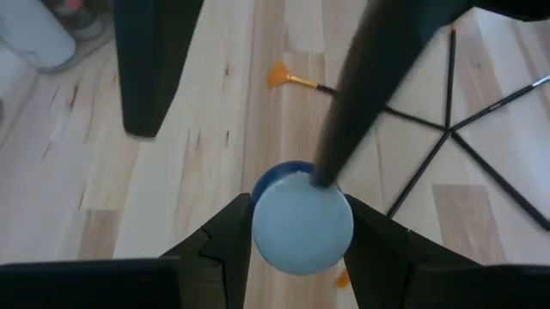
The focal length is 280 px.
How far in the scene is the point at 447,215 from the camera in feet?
0.749

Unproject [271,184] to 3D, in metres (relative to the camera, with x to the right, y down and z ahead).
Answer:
(-0.002, 0.008, 0.080)

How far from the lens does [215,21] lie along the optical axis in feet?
1.055

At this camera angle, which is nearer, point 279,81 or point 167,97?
point 167,97

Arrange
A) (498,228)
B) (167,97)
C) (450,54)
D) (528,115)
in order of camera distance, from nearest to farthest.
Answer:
1. (167,97)
2. (498,228)
3. (528,115)
4. (450,54)

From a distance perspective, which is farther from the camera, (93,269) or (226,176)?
(226,176)

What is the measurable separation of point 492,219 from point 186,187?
0.258 metres

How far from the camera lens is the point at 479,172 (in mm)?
243

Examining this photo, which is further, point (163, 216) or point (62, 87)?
point (62, 87)

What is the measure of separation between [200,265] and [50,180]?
27.0cm

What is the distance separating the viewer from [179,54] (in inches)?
3.01

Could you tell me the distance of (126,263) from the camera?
0.113 feet

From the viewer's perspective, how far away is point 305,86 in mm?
282

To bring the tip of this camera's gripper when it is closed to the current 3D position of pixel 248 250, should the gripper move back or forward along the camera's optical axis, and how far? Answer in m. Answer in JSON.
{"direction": "back", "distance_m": 0.026}

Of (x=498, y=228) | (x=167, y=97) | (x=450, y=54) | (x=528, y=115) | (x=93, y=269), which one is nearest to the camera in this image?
(x=93, y=269)

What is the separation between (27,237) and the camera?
0.736 feet

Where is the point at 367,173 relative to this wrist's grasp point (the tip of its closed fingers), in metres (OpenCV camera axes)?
(0.069, -0.004, 0.134)

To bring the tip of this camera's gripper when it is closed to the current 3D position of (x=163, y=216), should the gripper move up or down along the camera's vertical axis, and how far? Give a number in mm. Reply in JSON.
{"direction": "down", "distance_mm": 31}

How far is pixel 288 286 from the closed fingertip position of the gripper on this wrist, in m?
0.126

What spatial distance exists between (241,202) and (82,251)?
0.655 feet

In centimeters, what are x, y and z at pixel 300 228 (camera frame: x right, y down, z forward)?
(0.6, 2.0, 7.6)

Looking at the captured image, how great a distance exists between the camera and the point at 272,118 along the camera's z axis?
26.8 cm

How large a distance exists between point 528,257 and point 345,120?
0.251 m

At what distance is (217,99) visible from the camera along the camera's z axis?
0.278m

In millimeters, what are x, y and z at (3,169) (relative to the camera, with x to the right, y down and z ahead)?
(-247, 11, 248)

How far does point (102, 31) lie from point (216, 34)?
0.128 metres

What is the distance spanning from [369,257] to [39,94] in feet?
1.145
